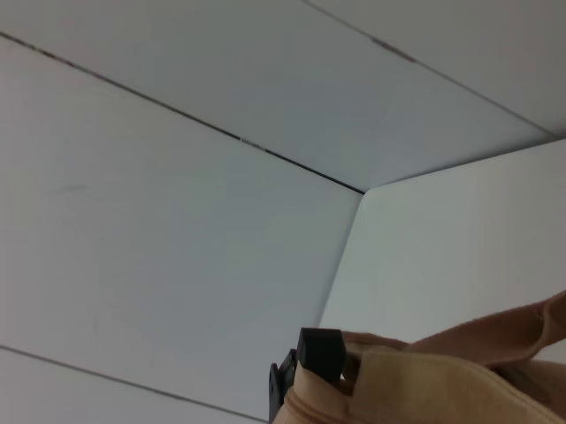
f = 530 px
The estimated depth of pixel x=111, y=256 from the camera is seventy-seven centimetres.
The depth of pixel x=388, y=258 is seventy-three centimetres.
Ranking pixel x=262, y=197 and pixel x=490, y=147 by depth, the farther comes out as pixel x=262, y=197.
The Euclidean distance from pixel x=423, y=34 to pixel x=490, y=147 measures twenty centimetres.
Measured from the camera, pixel x=489, y=216 is fifty-seven centimetres away.
Along the camera's viewing axis, pixel x=423, y=34 is forty-five centimetres out.
